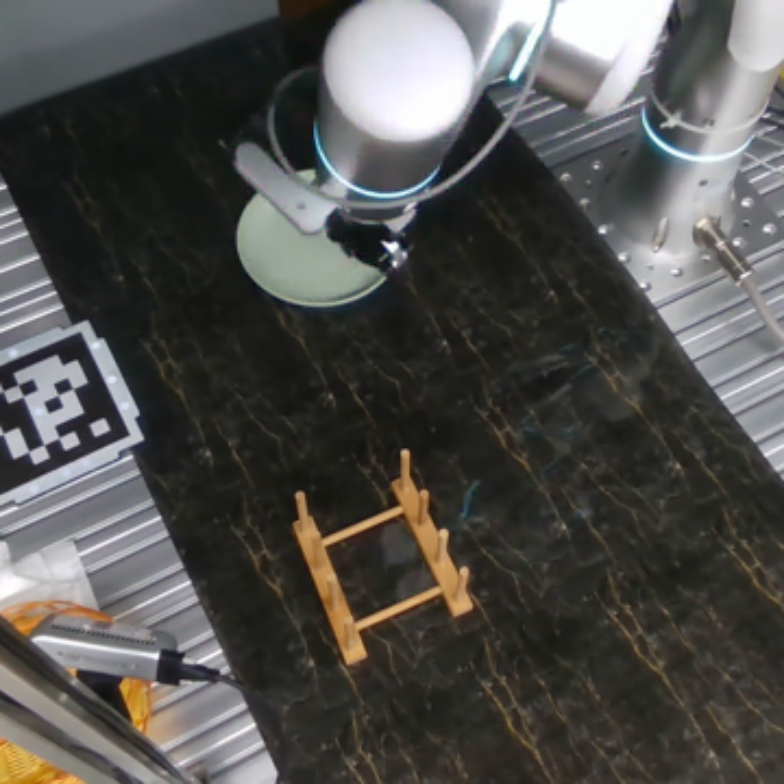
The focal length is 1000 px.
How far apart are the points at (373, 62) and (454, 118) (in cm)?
6.2
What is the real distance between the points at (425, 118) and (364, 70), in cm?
4.6
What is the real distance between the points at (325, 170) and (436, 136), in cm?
14.9
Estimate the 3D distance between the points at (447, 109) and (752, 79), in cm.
49.1
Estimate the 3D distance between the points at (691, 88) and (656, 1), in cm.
34.2
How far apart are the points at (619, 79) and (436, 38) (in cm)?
15.9
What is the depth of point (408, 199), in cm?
76.6
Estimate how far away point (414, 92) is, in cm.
60.1
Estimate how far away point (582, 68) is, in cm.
69.8
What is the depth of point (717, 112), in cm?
101.5
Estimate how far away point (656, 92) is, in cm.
105.5
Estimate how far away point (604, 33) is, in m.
0.686
